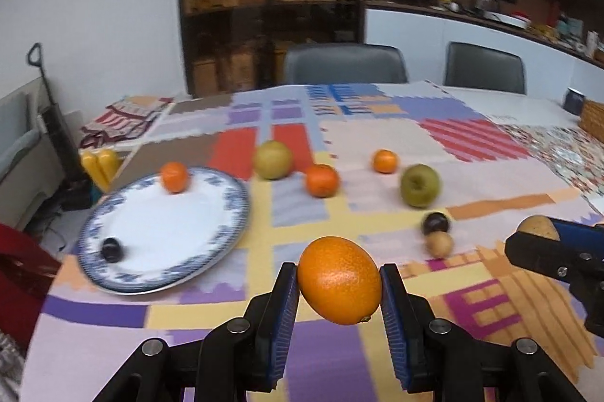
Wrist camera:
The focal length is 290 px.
**Question:** Turn the picture a quarter turn counterclockwise: would the orange at (337, 278) be below or above the dark small fruit at (436, 222)?
**Answer:** Below.

**Question:** If a robot told to pick up whichever of the orange at (337, 278) or the dark small fruit at (436, 222) is on the left grabbed the wrong one, which did it grab?
**Answer:** The dark small fruit.

**Question:** If the image is split into two equal columns numbered 0 and 1 from the right, which holds the blue-rimmed plate at (170, 238), column 1 or column 0?
**Answer:** Column 1.

